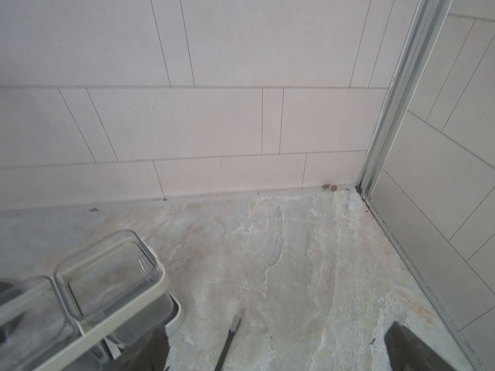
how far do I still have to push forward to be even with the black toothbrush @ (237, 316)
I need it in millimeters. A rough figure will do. about 150 millimeters
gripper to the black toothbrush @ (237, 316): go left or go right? left
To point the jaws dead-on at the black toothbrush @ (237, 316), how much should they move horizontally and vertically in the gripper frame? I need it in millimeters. 56 millimeters to the left, 174 millimeters down
